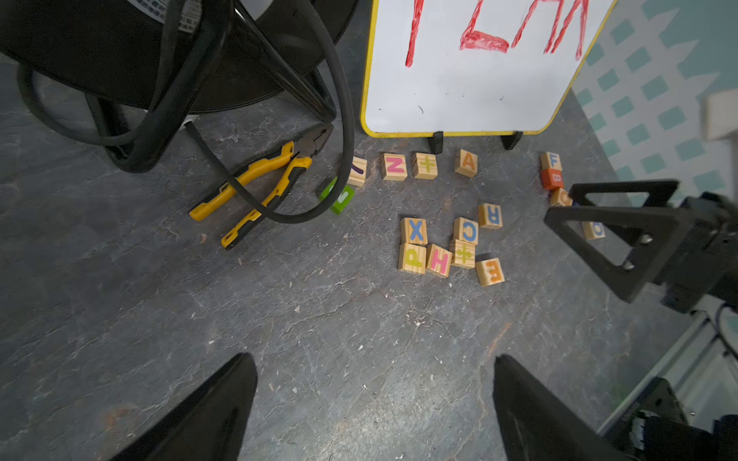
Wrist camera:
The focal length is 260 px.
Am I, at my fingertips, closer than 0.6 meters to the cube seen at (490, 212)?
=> Yep.
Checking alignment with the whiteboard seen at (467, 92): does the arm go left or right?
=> right
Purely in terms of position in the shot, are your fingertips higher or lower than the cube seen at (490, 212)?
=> Lower.
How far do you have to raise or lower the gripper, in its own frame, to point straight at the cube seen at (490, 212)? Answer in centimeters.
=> 6.1 down
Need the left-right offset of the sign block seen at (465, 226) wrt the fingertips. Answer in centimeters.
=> 12.3 to the right
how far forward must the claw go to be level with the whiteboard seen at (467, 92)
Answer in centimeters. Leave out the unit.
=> 30.6
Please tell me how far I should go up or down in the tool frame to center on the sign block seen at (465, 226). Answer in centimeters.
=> 6.8 down
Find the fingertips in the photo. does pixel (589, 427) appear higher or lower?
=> Lower.
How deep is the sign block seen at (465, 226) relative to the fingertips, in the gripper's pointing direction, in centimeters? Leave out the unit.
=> 24.0
